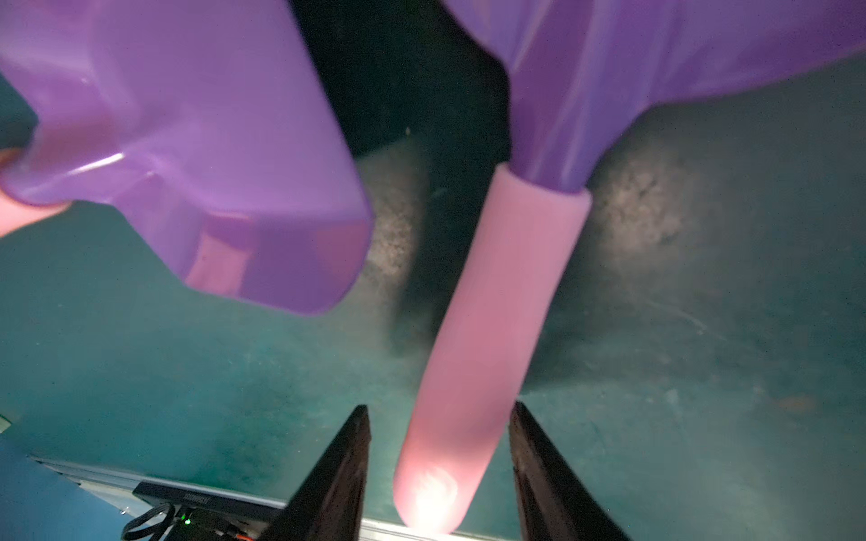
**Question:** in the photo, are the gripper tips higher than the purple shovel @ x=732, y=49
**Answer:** No.

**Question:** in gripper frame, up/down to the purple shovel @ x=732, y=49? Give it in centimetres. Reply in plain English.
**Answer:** In the tool frame, the purple shovel @ x=732, y=49's up/down displacement from the approach line is 9.3 centimetres up.

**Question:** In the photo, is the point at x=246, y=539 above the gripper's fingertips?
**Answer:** No.

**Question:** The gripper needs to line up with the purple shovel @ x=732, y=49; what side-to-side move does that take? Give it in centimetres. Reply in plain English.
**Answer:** Taken left-right from the claw, the purple shovel @ x=732, y=49 is located 4.4 centimetres right.

